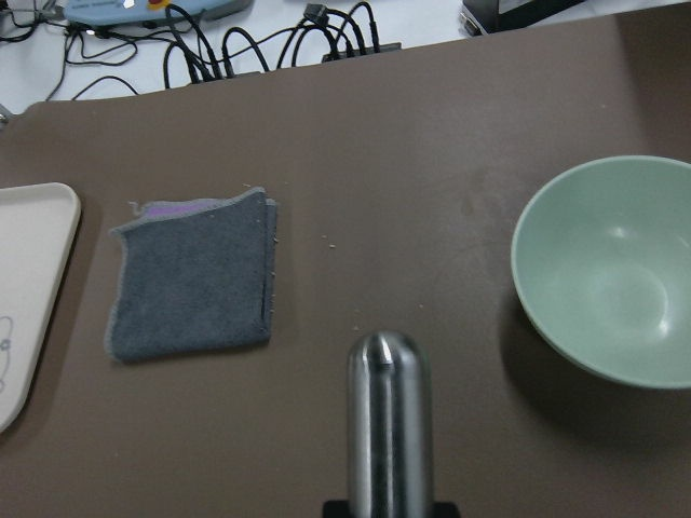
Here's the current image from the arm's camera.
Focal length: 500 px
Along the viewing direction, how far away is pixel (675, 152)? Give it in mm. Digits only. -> 345
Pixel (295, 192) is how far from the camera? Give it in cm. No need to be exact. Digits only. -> 40
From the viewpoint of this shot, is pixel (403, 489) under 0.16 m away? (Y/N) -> Y
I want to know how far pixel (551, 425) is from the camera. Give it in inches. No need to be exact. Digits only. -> 11
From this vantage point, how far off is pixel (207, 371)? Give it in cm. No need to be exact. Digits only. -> 35
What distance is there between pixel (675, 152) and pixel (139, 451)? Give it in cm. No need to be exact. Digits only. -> 42
